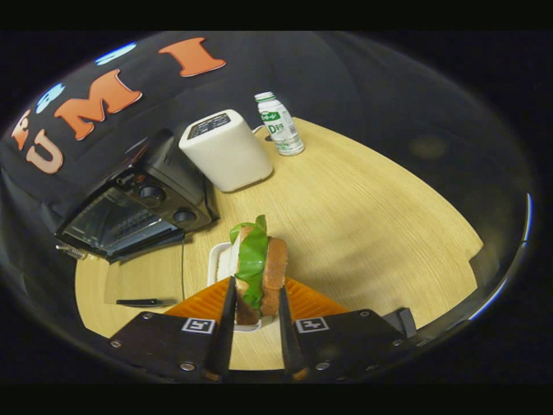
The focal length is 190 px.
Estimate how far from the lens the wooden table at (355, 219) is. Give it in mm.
248 mm

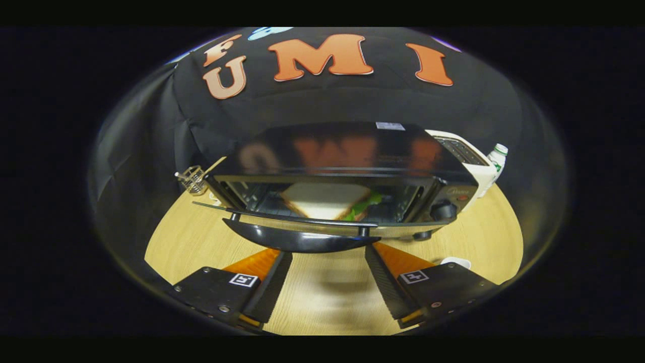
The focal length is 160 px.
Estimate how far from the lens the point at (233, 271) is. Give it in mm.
83 mm

